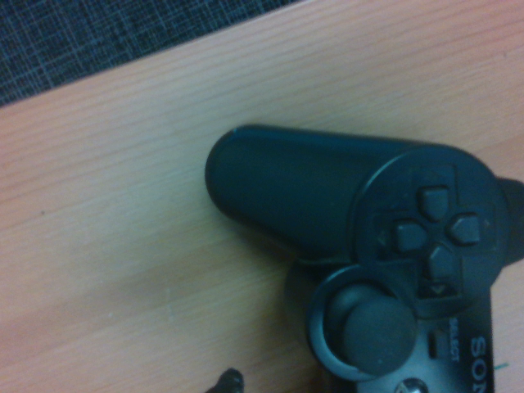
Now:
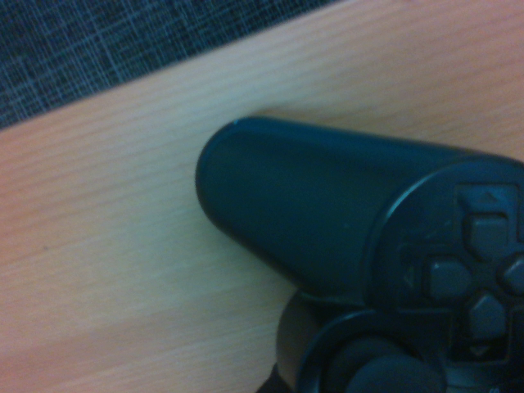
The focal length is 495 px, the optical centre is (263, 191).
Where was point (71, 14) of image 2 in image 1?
[13, 40]
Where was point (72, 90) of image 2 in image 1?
hidden
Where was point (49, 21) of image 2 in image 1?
out of view
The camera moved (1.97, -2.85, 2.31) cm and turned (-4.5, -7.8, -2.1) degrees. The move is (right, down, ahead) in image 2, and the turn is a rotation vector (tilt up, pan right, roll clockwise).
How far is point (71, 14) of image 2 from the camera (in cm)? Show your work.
In image 1: (13, 40)
Lens distortion: small
With the camera's turn undone = (13, 40) rotated by (4.5, 7.8, 2.1) degrees = (93, -1)
Shift in x = 93 − 71 = 22 px
Pixels from centre = 93 − 263 = -170 px
Depth = (focal length × move right − pixels from centre × move ahead) ÷ shift = (495 × 1.97 − (-170) × 2.31) ÷ 22 = (975.15 − (-392.7)) ÷ 22 = 1367.85 ÷ 22 = 62.2 cm
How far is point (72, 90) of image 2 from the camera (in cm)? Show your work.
In image 1: hidden, so can't triangulate
Depth ≈ 62.4 cm
